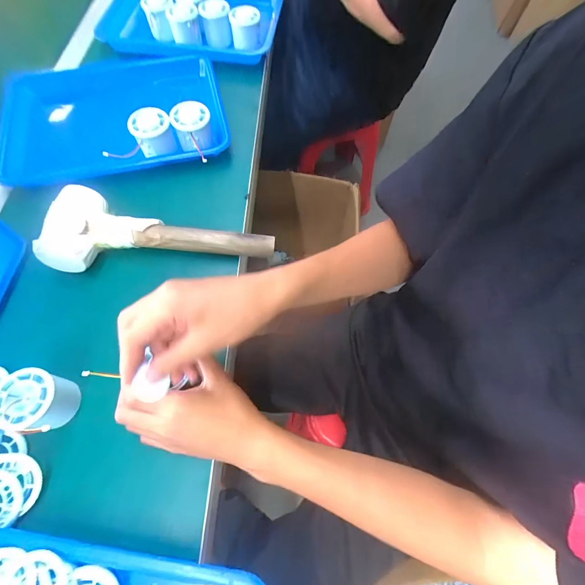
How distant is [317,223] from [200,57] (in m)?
0.65

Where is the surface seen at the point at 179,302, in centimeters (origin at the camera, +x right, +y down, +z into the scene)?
(-8.9, 0.8, 25.2)

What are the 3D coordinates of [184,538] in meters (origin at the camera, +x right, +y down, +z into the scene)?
(-0.106, 0.241, 0.312)

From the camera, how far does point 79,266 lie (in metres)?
0.41

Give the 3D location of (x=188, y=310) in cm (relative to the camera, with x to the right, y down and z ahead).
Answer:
(-8.3, 1.4, 25.4)

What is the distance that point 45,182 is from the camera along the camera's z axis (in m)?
0.50

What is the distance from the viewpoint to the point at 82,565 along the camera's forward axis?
0.27 meters

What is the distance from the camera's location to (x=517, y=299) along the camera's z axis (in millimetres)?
241

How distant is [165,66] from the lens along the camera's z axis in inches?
22.83

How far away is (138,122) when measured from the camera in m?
0.46

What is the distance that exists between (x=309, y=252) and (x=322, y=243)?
6.8 cm

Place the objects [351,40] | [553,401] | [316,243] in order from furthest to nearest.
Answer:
[316,243] > [351,40] > [553,401]

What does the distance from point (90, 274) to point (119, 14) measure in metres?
0.55

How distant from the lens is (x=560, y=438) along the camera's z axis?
23.1 cm

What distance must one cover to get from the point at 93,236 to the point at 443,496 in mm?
477

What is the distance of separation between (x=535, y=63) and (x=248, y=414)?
336 millimetres

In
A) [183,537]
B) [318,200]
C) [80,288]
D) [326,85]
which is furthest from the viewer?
[318,200]

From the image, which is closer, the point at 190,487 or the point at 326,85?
the point at 190,487

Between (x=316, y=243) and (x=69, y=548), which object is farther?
(x=316, y=243)

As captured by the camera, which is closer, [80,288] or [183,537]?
[183,537]

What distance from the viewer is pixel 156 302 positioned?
0.841 ft

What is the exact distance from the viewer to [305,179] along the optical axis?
3.106 ft

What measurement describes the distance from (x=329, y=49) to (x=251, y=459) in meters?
0.89
